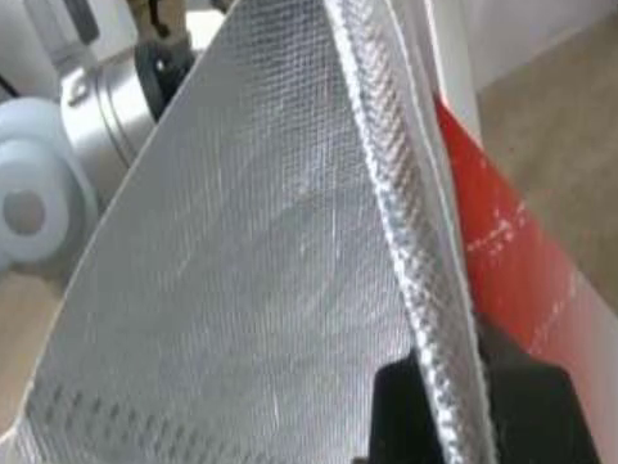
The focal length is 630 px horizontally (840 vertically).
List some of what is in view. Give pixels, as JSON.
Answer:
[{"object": "bag", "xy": [240, 271]}]

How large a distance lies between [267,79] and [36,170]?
32.6cm

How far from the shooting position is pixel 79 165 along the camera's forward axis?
0.439m

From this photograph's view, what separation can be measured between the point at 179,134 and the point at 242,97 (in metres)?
0.017

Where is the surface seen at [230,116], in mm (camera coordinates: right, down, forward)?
(-18, -20, 157)

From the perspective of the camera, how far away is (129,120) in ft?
1.418

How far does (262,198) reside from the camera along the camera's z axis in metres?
0.161

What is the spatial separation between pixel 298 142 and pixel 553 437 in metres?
0.083

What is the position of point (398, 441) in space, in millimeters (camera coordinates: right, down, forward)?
(16, 27, 105)

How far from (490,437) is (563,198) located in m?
1.055

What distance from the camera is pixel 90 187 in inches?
17.44

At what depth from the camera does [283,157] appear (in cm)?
15.8

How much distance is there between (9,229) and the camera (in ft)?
1.466

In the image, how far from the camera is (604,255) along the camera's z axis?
0.930 m

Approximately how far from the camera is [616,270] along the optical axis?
0.899 meters

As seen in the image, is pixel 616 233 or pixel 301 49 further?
pixel 616 233
